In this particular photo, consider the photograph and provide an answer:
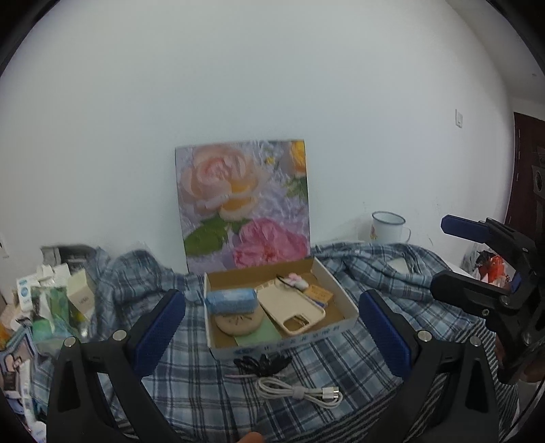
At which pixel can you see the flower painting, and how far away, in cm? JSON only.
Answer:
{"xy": [244, 201], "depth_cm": 45.7}

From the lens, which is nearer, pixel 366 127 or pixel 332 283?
pixel 332 283

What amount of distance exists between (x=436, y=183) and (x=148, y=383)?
3.696ft

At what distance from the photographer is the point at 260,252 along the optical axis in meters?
0.482

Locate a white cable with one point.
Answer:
(299, 392)

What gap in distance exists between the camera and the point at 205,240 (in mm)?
450

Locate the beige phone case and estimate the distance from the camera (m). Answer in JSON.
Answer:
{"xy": [291, 308], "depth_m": 0.345}

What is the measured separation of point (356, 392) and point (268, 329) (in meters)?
0.173

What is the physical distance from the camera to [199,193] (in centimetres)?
43.4

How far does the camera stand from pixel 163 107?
0.375 meters

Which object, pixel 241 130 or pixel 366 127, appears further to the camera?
pixel 366 127

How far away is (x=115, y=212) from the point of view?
41.3 centimetres

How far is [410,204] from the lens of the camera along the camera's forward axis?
68.5 cm

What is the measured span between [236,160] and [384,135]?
47.5cm

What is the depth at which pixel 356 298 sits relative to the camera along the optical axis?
15.06 inches

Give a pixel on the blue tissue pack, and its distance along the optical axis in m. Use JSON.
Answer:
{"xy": [231, 301], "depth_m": 0.298}

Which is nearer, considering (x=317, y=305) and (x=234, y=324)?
(x=234, y=324)

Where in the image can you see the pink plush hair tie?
[296, 281]

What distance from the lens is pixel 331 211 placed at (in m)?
0.586

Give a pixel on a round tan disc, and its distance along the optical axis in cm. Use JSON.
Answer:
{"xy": [238, 322], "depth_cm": 30.6}

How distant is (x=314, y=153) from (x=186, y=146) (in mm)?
319

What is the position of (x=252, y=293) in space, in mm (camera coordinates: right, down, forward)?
(-30, 98, 305)

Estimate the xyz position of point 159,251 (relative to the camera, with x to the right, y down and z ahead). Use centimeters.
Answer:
(-28.5, 5.7, 47.8)
